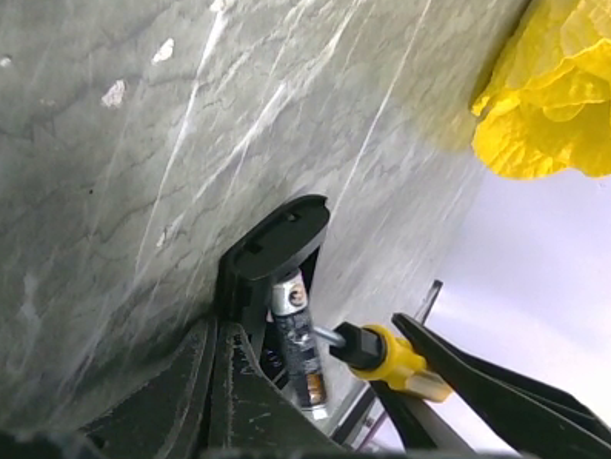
Input: What is the lateral distance, with direction, from the gripper tips to the battery?
Output: 17 mm to the right
Input: What is the lateral distance, with direction, from the gripper tips to the yellow-handled screwdriver?
Output: 51 mm to the right
